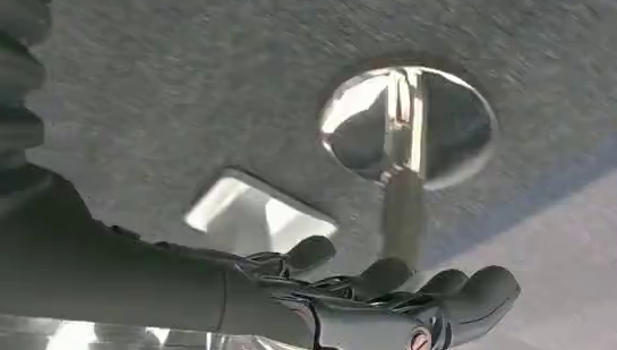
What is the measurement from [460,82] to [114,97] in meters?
0.722

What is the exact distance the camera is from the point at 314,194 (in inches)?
48.92

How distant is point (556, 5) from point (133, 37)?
0.762 meters

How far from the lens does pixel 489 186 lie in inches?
43.83

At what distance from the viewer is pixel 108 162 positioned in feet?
4.195

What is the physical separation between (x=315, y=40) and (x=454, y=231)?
65.9 centimetres

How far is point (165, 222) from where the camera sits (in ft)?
4.773

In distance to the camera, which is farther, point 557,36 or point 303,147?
point 303,147

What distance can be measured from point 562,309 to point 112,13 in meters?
1.489

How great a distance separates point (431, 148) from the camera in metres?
1.018

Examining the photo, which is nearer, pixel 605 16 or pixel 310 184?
pixel 605 16

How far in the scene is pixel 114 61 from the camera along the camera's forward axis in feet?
3.336

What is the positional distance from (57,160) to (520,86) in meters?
1.118

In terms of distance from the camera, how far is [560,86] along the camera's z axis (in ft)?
2.867

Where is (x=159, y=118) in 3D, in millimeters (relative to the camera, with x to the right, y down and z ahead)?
(-324, -125, 1122)

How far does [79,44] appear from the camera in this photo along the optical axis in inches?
39.33

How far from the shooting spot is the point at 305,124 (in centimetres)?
106.2

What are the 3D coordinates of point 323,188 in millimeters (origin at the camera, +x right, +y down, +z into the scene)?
(40, 33, 1221)

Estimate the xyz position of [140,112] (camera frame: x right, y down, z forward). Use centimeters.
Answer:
(-36.1, -13.7, 111.9)

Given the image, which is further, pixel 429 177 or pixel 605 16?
pixel 429 177

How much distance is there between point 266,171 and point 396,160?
1.329 ft
